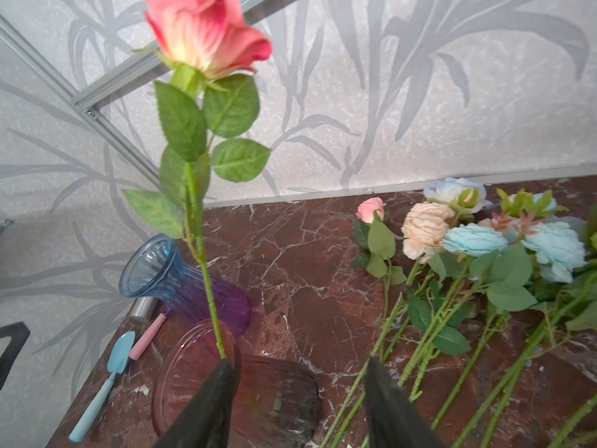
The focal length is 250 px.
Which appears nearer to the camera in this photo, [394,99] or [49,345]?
[394,99]

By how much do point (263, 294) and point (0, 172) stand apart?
0.631 m

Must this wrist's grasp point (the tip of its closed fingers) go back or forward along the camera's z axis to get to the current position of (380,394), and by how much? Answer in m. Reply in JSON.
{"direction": "back", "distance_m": 0.018}

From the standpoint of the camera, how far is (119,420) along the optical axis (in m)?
0.504

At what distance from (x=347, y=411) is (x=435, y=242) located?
257 mm

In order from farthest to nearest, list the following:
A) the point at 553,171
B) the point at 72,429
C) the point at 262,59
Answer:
1. the point at 72,429
2. the point at 553,171
3. the point at 262,59

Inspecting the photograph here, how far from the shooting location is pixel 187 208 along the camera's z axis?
0.650 feet

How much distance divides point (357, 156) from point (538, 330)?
0.389 m

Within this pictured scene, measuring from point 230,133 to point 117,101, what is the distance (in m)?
0.626

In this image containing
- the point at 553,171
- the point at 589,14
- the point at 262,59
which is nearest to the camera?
the point at 262,59

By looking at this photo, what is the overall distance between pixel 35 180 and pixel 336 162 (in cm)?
71.6

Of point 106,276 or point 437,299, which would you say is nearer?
point 437,299

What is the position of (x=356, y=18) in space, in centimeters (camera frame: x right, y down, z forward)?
(8.5, -27.8, 36.6)

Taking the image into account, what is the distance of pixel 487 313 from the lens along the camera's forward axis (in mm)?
339

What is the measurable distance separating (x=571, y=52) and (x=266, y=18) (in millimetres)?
419

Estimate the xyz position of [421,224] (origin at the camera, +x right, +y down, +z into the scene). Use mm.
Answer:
(184, 1, 378)

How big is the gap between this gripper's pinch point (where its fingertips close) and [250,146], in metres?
0.164

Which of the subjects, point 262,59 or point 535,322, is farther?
point 535,322

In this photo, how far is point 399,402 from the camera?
71mm

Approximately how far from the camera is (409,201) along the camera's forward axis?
1.650 feet

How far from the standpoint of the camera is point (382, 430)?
78 millimetres

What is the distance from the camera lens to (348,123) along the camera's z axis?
0.497m

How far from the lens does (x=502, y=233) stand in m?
0.309

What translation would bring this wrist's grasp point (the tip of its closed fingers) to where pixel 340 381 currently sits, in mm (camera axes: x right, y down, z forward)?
(63, 169, 282)

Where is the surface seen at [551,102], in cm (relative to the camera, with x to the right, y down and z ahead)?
(37.0, -16.6, 37.2)

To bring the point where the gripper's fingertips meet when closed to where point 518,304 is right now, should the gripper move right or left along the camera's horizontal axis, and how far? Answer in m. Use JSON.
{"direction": "right", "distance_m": 0.241}

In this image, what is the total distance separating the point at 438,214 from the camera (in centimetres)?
39.4
